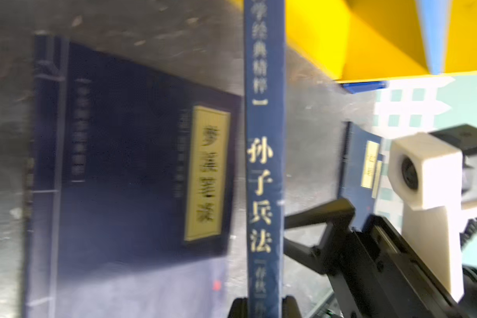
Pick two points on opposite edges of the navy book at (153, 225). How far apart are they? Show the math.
Actual size ~ 14.0 cm
Endpoints: (27, 219), (229, 230)
Apparent size = sqrt((229 - 27)**2 + (230 - 219)**2) = 202 px
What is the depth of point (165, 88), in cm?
17.3
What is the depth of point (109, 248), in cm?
15.3
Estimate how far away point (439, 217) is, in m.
0.14
